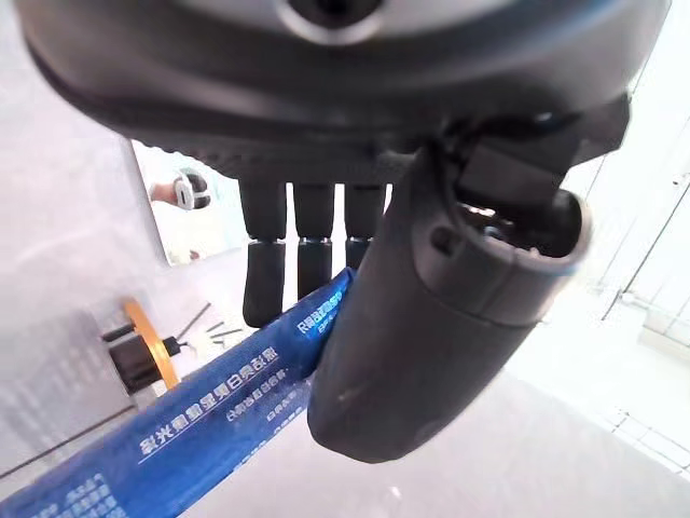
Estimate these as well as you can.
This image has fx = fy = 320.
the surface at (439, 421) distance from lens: 7 centimetres
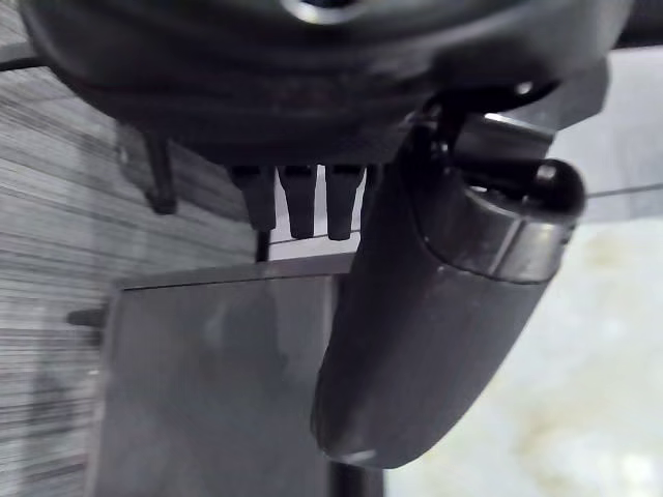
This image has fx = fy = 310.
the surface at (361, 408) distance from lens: 6 centimetres
